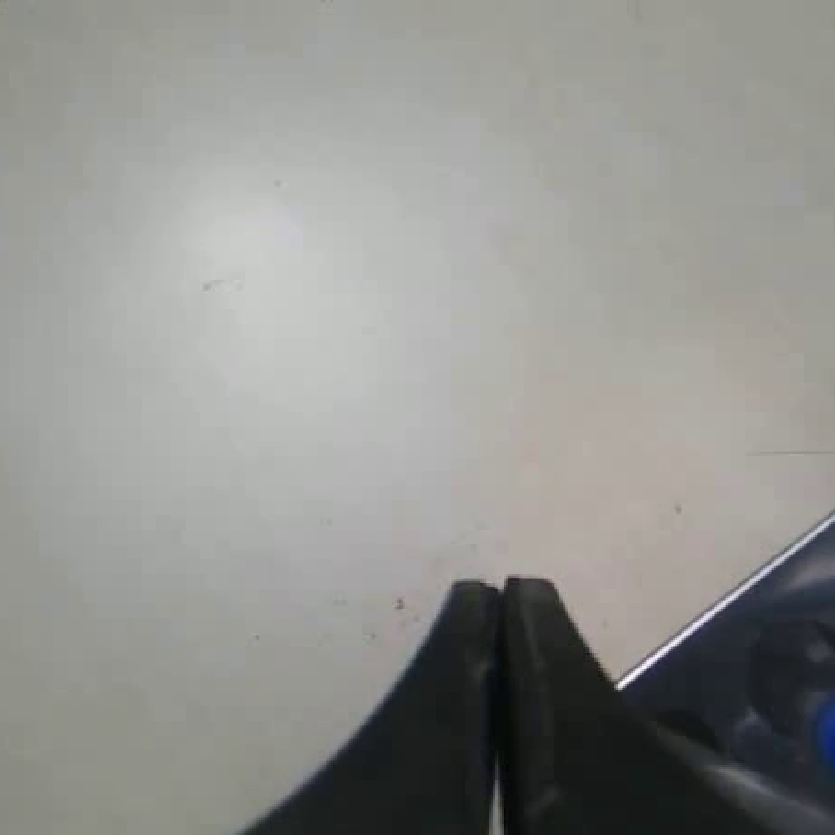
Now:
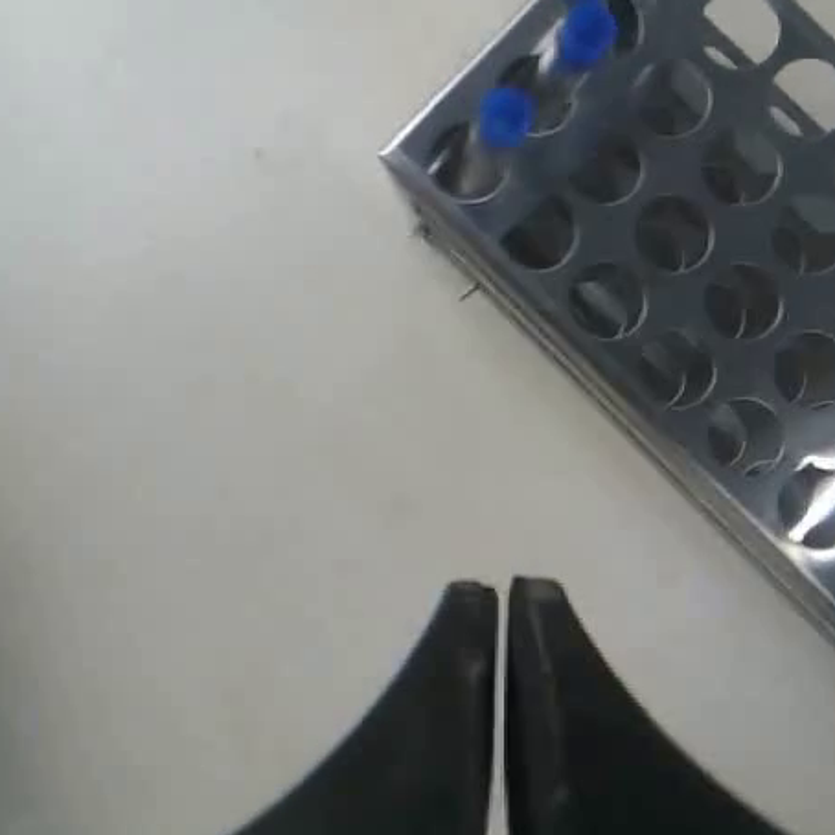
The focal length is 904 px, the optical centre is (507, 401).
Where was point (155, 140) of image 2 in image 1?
[238, 568]
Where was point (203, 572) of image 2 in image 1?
out of view
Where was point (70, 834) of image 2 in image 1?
out of view
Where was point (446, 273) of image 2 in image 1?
hidden
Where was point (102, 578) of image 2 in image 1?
out of view
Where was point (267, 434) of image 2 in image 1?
out of view
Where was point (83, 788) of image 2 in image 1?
out of view
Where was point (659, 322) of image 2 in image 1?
out of view
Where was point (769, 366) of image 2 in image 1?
out of view
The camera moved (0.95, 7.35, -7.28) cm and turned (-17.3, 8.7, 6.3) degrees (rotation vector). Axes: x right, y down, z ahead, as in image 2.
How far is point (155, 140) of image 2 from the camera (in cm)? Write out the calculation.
In image 1: (238, 568)
Lens distortion: small
With the camera's turn undone = (238, 568) rotated by (17.3, -8.7, -6.3) degrees = (91, 332)
Shift in y = 332 - 140 = 192 px
Pixels from centre = 332 - 401 = -69 px
Depth = (focal length * move down - pixels from centre * move ahead) / shift = (904 * 7.35 - (-69) * (-7.28)) / 192 = (6644.4 - 502.32) / 192 = 6142.08 / 192 = 32.0 cm
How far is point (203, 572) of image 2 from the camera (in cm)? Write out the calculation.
In image 1: out of view, so can't triangulate
Depth by eye ~ 32.5 cm
